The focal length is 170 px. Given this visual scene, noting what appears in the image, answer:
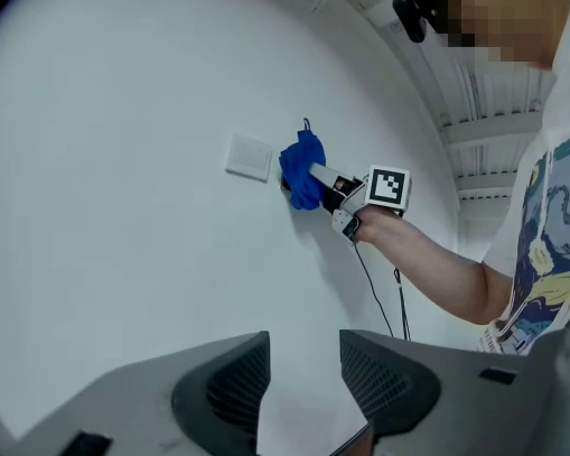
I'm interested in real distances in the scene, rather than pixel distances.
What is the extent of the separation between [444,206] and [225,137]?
5.627ft

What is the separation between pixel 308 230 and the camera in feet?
1.323

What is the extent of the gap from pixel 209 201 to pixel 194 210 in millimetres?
32

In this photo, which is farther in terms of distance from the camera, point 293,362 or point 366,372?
point 293,362

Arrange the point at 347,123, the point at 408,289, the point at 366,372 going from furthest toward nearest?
the point at 408,289 > the point at 347,123 > the point at 366,372

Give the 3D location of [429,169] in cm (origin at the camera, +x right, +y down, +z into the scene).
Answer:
(107.0, -47.9, 100.0)

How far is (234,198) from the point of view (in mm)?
320

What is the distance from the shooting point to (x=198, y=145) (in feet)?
0.947

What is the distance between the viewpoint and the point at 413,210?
2.426ft

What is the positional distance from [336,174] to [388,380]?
0.999ft

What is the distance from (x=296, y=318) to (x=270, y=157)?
14.57 inches

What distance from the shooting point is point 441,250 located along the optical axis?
21.8 centimetres

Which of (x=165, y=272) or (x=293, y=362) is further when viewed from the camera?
(x=293, y=362)

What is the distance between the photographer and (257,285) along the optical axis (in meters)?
0.325

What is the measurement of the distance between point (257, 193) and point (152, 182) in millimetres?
189

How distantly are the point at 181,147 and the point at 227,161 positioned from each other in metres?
0.087

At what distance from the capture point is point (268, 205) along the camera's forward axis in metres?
0.356

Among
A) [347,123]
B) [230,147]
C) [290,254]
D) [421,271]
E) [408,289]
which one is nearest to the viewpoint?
[421,271]

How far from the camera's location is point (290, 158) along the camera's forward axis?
33.1 centimetres

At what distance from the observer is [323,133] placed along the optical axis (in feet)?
1.506

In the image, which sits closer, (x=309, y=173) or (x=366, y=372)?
(x=366, y=372)

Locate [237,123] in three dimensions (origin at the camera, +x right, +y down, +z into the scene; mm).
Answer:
(-100, -218, 328)

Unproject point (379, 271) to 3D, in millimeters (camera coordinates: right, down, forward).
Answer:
(339, 154, 539)
